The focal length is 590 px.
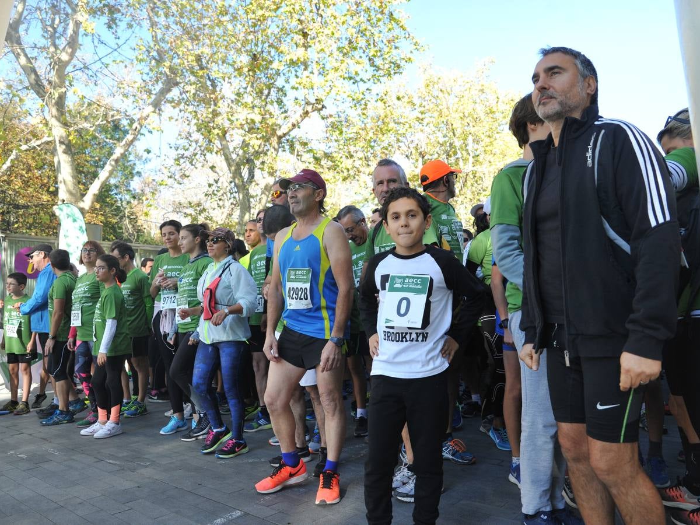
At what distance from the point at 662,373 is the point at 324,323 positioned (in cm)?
268

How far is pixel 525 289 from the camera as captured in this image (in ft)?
8.91

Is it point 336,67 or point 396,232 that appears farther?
point 336,67

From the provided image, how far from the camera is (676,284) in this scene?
209cm

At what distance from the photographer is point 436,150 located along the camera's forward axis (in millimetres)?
30724

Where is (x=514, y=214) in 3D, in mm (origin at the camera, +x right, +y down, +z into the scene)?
(898, -260, 3191)

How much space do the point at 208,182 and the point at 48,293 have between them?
13.6m

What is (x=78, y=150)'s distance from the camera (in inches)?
920

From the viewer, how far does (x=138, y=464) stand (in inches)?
205

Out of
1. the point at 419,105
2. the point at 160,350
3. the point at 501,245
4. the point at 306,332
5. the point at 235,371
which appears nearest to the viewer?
the point at 501,245

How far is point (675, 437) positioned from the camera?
16.5 ft

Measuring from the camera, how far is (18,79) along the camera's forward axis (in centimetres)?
1774

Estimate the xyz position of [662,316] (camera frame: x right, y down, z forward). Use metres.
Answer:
(1.09, 0.19, 2.02)

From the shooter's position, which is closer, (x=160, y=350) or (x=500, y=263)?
(x=500, y=263)

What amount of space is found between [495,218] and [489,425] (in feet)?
9.88

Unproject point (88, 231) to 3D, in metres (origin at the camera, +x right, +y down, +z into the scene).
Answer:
(-6.37, -0.76, 14.45)

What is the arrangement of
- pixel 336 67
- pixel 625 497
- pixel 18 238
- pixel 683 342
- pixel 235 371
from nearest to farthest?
1. pixel 625 497
2. pixel 683 342
3. pixel 235 371
4. pixel 18 238
5. pixel 336 67

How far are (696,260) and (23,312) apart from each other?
822 centimetres

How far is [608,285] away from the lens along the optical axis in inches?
87.3

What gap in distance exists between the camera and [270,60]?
57.1ft

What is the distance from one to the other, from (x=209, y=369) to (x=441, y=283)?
10.0 feet

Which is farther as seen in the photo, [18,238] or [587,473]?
[18,238]

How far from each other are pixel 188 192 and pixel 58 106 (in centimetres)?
2052
